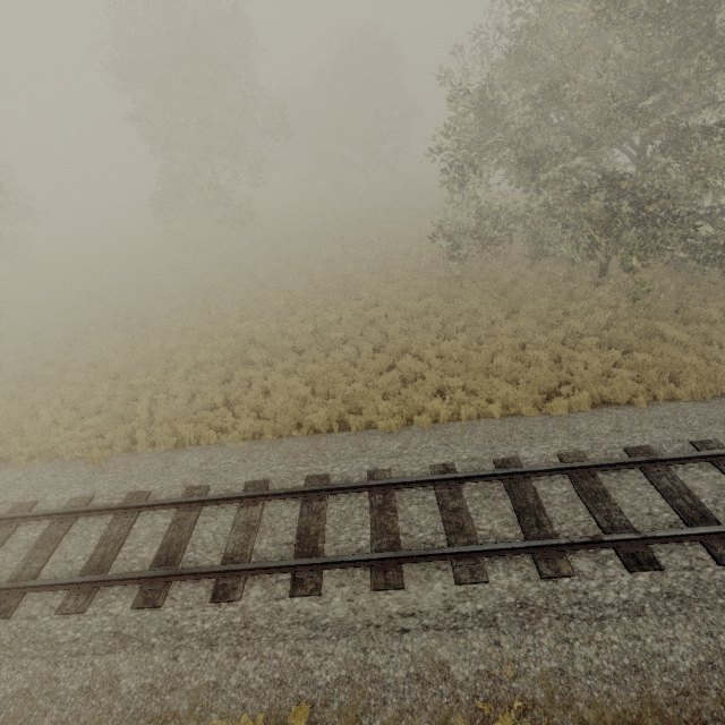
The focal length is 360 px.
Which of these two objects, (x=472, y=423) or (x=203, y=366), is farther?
(x=203, y=366)

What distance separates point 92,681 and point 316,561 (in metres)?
3.74

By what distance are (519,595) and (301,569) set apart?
11.9 ft

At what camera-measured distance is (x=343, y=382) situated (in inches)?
467

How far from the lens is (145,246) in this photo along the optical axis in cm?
3177

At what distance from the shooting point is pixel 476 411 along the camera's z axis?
9844 mm

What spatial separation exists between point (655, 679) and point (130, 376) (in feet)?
51.3

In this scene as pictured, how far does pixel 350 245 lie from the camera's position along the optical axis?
78.0 feet

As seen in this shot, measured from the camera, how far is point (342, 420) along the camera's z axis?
1067 centimetres

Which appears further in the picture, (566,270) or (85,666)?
(566,270)

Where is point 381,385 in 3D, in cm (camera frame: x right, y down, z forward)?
(58, 72, 1125)

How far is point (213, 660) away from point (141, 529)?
10.6 feet

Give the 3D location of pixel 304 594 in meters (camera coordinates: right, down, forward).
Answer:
(-0.98, 3.90, 6.10)

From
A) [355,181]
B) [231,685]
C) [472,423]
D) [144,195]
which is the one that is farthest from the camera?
[144,195]

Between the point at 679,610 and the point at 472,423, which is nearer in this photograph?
the point at 679,610

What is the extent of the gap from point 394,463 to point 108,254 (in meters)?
33.7

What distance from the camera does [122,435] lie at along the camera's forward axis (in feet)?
34.6

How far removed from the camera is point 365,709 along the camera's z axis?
4.99 meters

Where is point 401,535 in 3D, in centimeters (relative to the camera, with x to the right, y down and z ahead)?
(74, 325, 682)

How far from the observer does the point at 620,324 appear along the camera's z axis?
12.6 metres

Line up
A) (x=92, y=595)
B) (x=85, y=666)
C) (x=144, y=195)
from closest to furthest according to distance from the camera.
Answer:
(x=85, y=666) → (x=92, y=595) → (x=144, y=195)

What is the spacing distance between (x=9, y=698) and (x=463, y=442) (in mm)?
9052
